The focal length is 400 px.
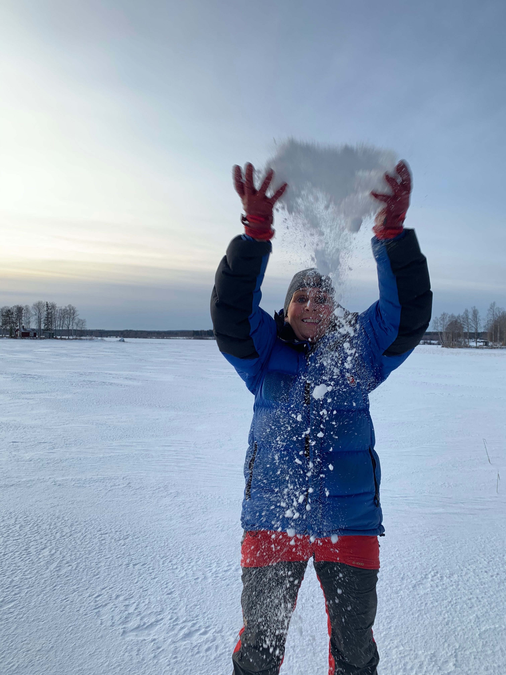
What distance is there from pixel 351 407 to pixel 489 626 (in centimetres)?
156

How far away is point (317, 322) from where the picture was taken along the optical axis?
5.60ft

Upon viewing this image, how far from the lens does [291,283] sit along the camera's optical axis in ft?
6.52

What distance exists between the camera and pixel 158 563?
255cm

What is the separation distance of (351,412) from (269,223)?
831mm

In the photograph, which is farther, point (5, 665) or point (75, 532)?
point (75, 532)

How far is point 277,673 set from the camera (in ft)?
4.92

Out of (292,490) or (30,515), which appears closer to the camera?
(292,490)

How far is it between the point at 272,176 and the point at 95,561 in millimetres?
2529

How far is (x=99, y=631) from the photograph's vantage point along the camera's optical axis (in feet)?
6.54

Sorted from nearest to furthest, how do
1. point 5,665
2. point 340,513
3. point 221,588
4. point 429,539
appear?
1. point 340,513
2. point 5,665
3. point 221,588
4. point 429,539

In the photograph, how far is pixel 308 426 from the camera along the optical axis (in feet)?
5.16

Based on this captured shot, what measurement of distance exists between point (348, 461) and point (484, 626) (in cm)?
141

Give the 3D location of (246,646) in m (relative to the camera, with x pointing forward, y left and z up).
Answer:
(1.47, 0.02, -1.14)

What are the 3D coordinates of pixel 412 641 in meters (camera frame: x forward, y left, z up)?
(1.99, -0.80, -1.52)

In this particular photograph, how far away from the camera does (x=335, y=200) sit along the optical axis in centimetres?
200

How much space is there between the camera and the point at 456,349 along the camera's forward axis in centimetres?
3978

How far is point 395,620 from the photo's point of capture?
2113 millimetres

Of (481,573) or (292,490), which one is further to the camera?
(481,573)

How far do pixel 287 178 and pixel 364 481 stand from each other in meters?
1.33

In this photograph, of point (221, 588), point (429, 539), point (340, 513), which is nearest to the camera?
point (340, 513)

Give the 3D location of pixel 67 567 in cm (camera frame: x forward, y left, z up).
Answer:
(248, 115, -143)

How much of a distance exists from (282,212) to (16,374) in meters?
12.5
